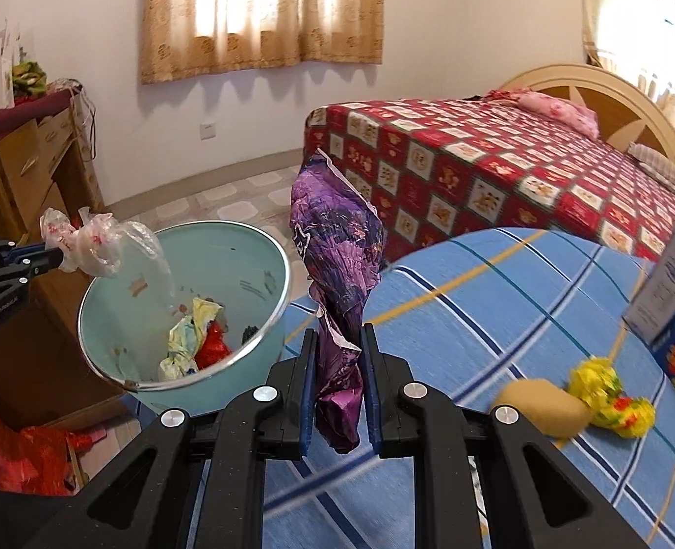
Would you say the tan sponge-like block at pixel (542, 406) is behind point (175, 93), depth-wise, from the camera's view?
nope
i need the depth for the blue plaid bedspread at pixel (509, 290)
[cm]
Around 24.3 cm.
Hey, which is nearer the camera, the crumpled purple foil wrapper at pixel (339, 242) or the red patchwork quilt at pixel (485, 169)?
That's the crumpled purple foil wrapper.
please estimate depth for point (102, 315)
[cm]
Maybe 24.3 cm.
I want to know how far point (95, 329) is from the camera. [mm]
That's 223 mm.
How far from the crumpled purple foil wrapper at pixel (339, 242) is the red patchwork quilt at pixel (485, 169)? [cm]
roughly 57.4 cm
